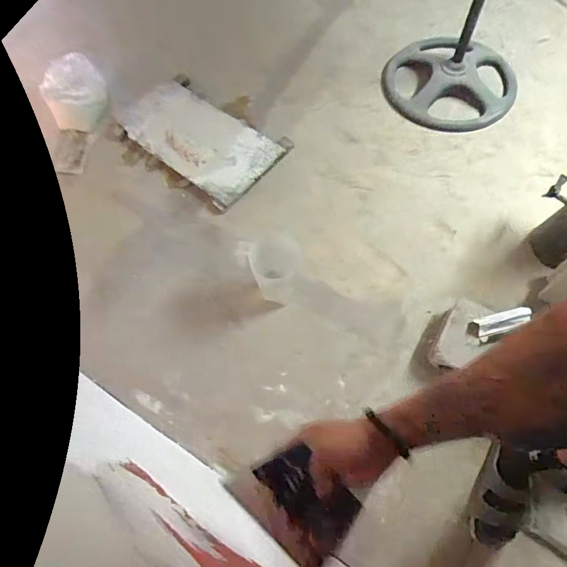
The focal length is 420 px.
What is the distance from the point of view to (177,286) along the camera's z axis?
123.9 centimetres

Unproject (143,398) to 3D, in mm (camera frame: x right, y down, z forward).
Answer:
(-382, 315, 1138)

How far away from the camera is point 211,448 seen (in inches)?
42.28

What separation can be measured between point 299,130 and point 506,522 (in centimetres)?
126.4

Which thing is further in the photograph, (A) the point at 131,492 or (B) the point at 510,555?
(B) the point at 510,555

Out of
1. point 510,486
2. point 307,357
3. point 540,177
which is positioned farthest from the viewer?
point 540,177

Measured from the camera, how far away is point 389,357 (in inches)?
45.62

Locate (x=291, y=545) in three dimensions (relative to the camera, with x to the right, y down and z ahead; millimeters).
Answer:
(8, 282, 446)

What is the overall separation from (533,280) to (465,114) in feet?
2.16

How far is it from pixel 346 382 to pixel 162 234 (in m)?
0.71

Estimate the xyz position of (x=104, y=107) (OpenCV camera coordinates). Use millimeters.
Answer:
(-611, -600, 1416)

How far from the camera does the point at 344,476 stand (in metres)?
0.42

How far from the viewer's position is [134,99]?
1.44m

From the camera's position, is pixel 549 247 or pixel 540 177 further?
pixel 540 177

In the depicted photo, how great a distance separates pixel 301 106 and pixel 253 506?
134.3 centimetres

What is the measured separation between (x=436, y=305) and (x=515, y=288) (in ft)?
0.78

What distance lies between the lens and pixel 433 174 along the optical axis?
4.599 ft

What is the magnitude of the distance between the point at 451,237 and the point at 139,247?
0.96 m

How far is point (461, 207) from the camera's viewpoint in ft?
4.39

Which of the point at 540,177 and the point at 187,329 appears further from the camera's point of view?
the point at 540,177

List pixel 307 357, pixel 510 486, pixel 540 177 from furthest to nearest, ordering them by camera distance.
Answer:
pixel 540 177 → pixel 307 357 → pixel 510 486

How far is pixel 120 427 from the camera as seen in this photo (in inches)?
43.50

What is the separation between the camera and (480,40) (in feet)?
5.00
